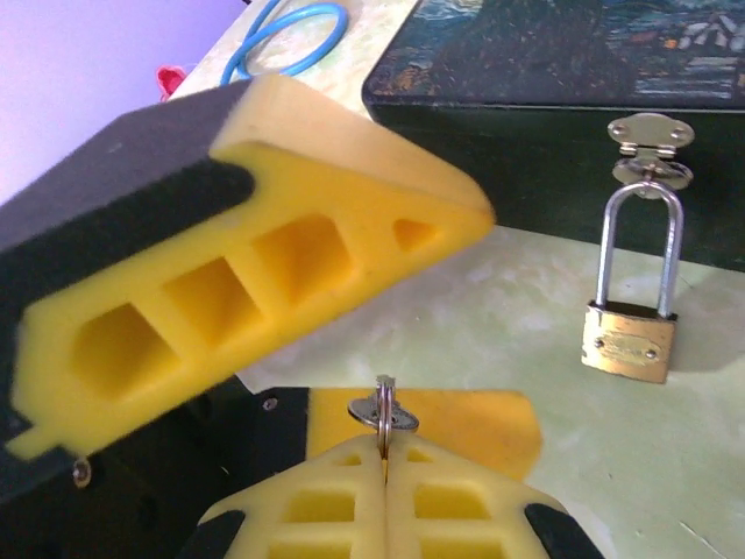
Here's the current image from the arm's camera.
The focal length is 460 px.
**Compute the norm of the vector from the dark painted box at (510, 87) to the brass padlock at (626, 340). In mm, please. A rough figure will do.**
102

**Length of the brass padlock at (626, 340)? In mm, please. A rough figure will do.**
72

